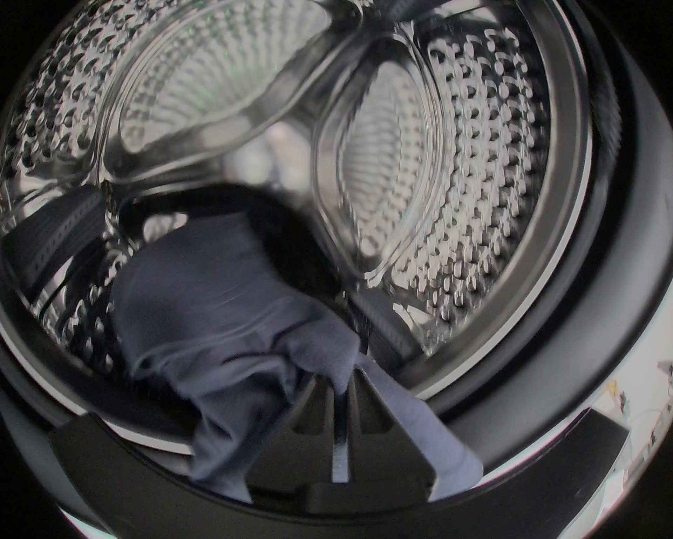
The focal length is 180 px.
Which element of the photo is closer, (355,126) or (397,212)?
(355,126)

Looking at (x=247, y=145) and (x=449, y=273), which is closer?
(x=247, y=145)

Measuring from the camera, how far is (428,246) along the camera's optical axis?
286 millimetres

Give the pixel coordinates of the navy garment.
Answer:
[211, 303]

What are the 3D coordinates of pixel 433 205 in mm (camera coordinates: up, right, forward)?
(108, 165, 279)

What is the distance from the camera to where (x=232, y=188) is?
0.175m

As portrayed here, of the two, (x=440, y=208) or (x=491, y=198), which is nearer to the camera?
(x=491, y=198)

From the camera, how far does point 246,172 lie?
0.167 m

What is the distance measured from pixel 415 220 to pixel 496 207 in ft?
0.445

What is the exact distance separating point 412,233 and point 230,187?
287mm

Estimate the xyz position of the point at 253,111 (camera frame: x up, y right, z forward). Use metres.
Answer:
(0.154, -0.080, 0.132)

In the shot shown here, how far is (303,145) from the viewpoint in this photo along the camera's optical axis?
0.165 metres

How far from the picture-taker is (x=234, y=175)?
16.5cm

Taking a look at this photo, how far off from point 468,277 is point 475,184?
13.5 centimetres

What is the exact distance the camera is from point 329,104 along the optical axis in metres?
0.148

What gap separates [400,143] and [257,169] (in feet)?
0.708

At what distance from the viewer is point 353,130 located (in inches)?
7.27

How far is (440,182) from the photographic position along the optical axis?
262mm
